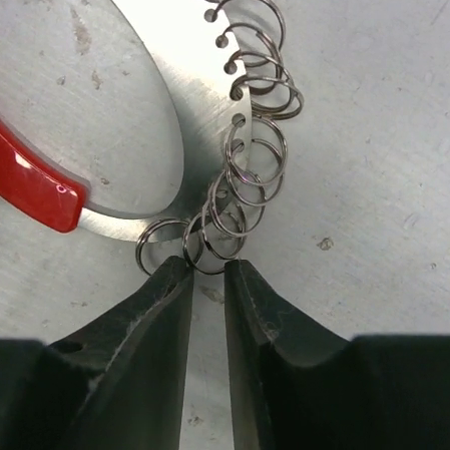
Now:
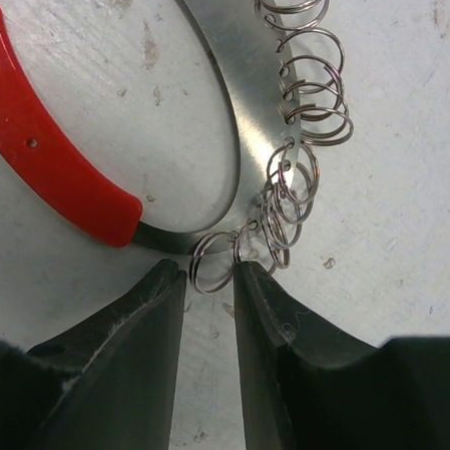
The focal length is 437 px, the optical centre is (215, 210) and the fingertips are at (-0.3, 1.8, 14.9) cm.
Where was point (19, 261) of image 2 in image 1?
out of view
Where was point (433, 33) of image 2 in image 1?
out of view
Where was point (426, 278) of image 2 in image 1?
out of view
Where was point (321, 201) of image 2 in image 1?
[302, 175]
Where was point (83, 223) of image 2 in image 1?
[33, 213]
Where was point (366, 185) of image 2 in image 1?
[363, 152]
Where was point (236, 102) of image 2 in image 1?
[170, 82]
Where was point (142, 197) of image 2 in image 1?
[96, 181]
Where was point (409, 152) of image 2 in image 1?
[422, 108]
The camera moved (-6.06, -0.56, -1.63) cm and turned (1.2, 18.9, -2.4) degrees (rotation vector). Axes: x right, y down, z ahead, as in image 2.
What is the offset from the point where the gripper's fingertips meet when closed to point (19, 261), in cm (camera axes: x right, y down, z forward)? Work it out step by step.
In image 1: out of view, so can't triangulate
Estimated depth ≈ 13.2 cm
Right of the camera = (x − centre x) × depth ÷ focal length = (19 − 215) × 13.2 ÷ 437 = -5.9 cm
Down from the camera = (y − centre y) × depth ÷ focal length = (261 − 210) × 13.2 ÷ 437 = 1.5 cm
Offset = (right, down, depth) − fingertips = (-5.9, 1.5, 13.2) − (-0.3, 1.8, 14.9) = (-5.6, -0.3, -1.7) cm
Would closing now pinch that exact spot? no
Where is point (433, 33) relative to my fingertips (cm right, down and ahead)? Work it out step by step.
In image 1: out of view, so can't triangulate
Estimated depth ≈ 17.1 cm
Right of the camera = (x − centre x) × depth ÷ focal length = (433 − 215) × 17.1 ÷ 437 = 8.5 cm
Down from the camera = (y − centre y) × depth ÷ focal length = (33 − 210) × 17.1 ÷ 437 = -6.9 cm
Offset = (right, down, depth) − fingertips = (8.5, -6.9, 17.1) − (-0.3, 1.8, 14.9) = (8.8, -8.7, 2.2) cm
Would closing now pinch that exact spot? no
